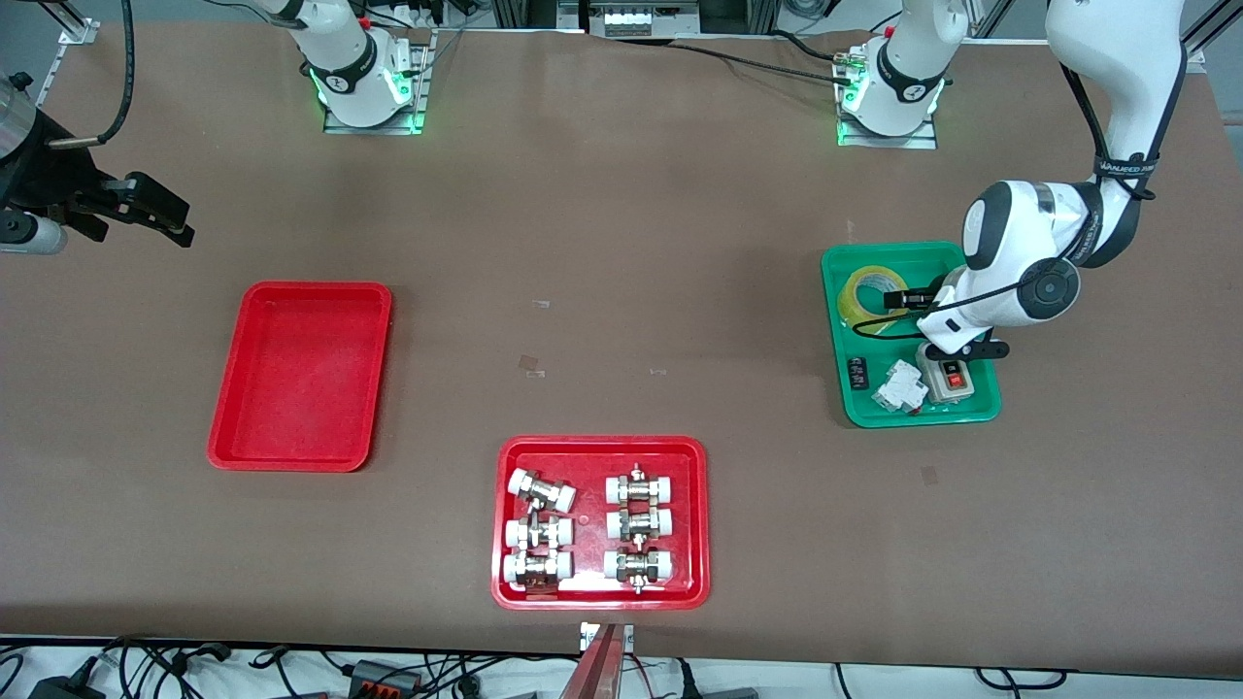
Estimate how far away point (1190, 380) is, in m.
1.100
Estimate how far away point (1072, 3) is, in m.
0.626
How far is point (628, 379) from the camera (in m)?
1.101
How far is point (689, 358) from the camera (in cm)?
111.0
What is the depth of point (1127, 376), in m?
1.103
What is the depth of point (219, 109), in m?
1.283
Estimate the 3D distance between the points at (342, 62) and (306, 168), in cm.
22.2
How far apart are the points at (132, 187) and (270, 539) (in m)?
0.645
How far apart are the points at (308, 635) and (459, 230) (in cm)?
71.9
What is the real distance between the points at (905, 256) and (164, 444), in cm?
133.4
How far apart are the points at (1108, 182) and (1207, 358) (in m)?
0.633
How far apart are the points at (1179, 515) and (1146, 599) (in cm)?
15.3
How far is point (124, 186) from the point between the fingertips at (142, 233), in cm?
11.7
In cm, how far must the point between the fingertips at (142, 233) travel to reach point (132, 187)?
12.0
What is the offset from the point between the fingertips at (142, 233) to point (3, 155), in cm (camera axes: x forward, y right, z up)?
-18.2, 3.2, 2.6
